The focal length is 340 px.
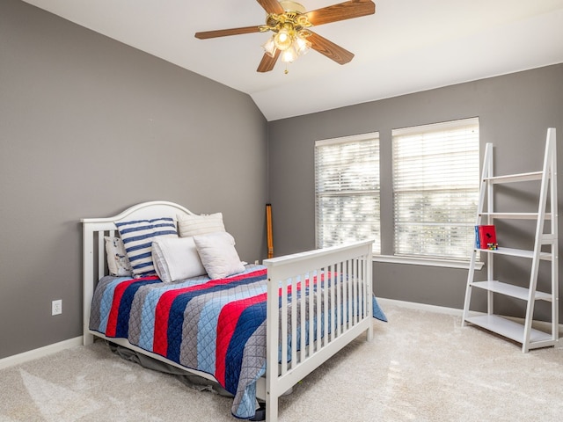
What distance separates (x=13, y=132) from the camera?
2352 millimetres

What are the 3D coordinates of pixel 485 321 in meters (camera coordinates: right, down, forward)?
(1.77, 0.96, 2.95)

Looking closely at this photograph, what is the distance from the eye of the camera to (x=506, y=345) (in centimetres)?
262

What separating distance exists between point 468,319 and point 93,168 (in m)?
3.47

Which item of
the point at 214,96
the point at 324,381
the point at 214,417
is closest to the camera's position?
the point at 214,417

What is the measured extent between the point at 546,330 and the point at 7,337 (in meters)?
4.19

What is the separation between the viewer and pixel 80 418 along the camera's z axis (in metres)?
1.74

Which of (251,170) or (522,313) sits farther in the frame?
(251,170)

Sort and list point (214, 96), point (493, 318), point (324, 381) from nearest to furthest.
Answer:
point (324, 381) → point (493, 318) → point (214, 96)

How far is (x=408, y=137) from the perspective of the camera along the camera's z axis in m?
3.66

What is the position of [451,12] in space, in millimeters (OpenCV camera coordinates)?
(1254, -1462, 2498)

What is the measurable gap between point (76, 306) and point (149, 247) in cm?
73

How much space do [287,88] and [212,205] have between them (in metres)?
1.63

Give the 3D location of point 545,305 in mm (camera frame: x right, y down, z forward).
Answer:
(2298, 822, 2947)

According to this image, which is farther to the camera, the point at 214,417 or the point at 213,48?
the point at 213,48

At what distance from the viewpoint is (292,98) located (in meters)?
4.13

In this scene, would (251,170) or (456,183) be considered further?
(251,170)

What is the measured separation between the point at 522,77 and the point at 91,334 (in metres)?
4.30

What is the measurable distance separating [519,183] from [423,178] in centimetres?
83

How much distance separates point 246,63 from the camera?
3398mm

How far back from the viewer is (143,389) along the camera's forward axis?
2.02 metres

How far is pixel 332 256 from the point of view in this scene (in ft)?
7.41

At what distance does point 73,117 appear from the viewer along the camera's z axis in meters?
2.68
